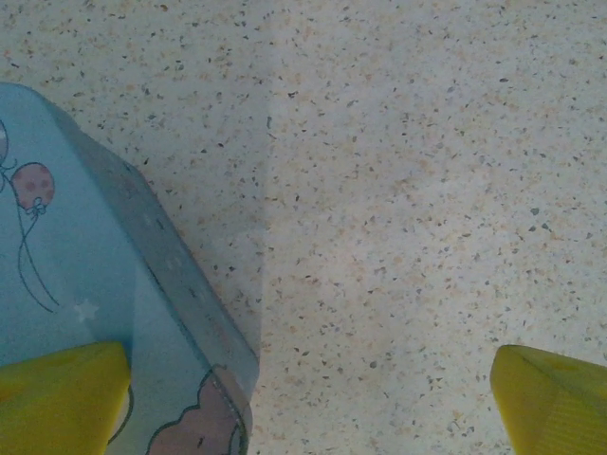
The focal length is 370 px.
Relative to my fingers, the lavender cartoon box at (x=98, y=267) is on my left.
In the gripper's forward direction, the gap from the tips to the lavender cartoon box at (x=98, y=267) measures 0.5 inches.
